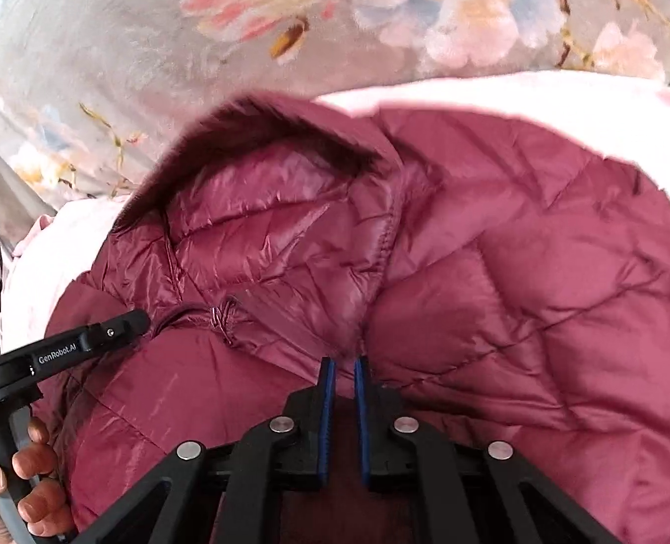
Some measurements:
how far away is the point at <471, 355> from the camera in this shot
(in millimeters) Just the number. 91
Give me the depth of the point at <123, 231>. (in millimeters) Just the number. 230
From the camera, how far is the point at <450, 159> in millimeters? Just the number. 126
how much further back is the point at <186, 196> compared to the point at <340, 291>
(in millimeters) Just the number. 96
I'm wondering how far the point at <351, 133> is from the point at <430, 287>. (in millimeters) Just the number. 80
The point at <430, 287> is how far from the camera in millimeters? Just the number. 106
The point at <351, 133> is less than 230 millimeters from camera, true? (yes/no) Yes.
Based on this photo, what's the distance between the point at <340, 291> and the point at <450, 159> in millimeters? Just the number. 78
